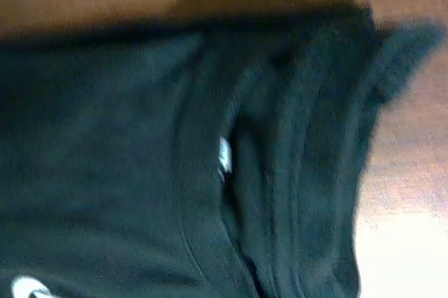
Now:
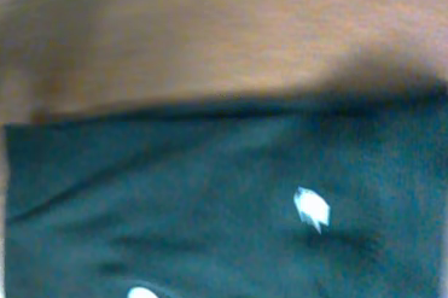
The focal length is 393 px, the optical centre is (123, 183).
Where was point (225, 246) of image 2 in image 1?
[122, 212]
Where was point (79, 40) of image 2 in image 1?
out of view
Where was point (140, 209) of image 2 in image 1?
[7, 176]
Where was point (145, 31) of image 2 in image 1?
out of view
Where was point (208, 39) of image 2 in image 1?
out of view
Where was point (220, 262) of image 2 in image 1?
[118, 232]
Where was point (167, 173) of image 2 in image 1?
[39, 124]
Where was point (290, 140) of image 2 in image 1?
[193, 73]
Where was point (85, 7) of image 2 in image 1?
out of view
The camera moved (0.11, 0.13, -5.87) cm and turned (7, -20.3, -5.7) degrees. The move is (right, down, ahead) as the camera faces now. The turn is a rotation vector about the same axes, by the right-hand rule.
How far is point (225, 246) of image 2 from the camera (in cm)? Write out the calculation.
Match in image 1: (122, 212)
Lens distortion: small
With the camera's turn undone = (122, 212) rotated by (-7, 20.3, 5.7) degrees = (263, 272)
Disparity in x = 263 − 225 = 38 px
Pixels from centre = 263 − 123 = 140 px
Depth = (focal length × move right − pixels from centre × move ahead) / disparity = (393 × 0.11 − 140 × (-5.87)) / 38 = (43.23 − (-821.8)) / 38 = 865.03 / 38 = 22.8 cm
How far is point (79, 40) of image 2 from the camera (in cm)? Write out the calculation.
Match in image 1: out of view, so can't triangulate
Depth by eye ≈ 27.7 cm
